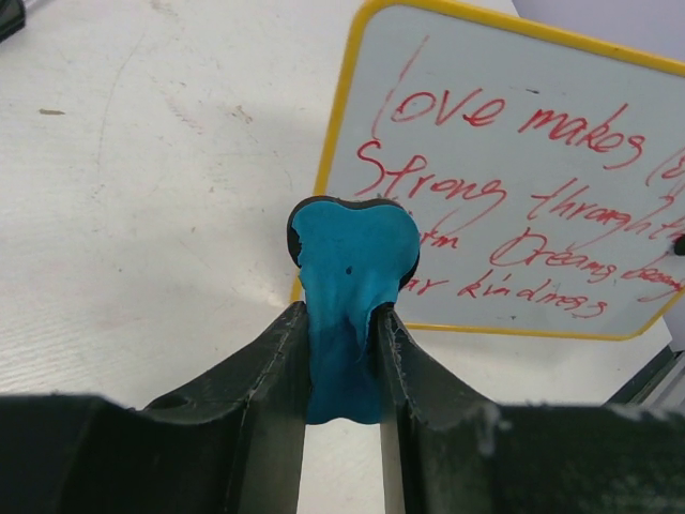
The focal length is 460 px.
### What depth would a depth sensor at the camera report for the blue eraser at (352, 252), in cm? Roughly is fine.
13 cm.

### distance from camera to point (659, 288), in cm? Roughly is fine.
34 cm.

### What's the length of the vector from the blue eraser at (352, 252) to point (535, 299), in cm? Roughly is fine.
26 cm.

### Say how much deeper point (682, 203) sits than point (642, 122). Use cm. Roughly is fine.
4 cm.

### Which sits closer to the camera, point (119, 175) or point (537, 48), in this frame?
Point (537, 48).

